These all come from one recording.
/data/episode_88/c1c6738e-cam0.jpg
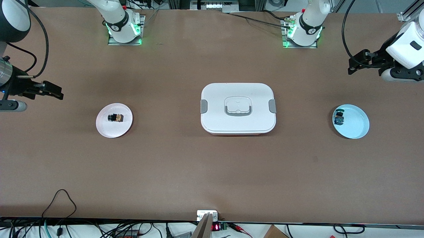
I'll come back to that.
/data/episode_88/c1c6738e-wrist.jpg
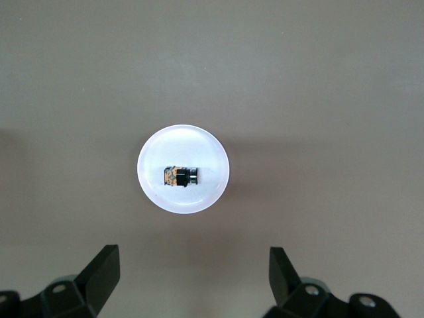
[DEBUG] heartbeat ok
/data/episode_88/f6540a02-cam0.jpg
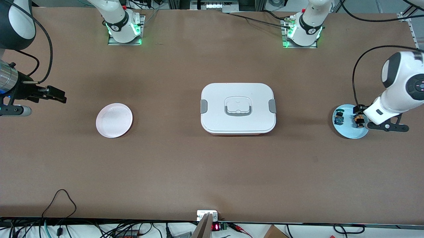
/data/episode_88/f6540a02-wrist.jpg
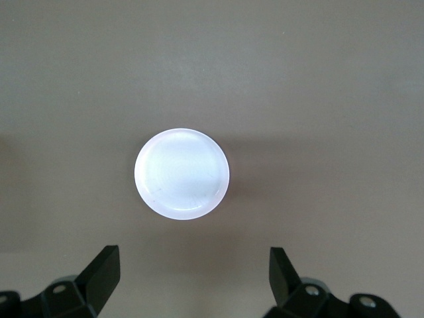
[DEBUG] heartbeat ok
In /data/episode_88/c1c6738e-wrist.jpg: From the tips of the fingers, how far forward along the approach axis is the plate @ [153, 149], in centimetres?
36.4 cm
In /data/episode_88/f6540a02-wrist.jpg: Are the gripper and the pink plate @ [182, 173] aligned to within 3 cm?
no
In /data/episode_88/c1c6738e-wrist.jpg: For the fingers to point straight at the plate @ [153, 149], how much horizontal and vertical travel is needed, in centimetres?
left by 10.8 cm / up by 4.0 cm
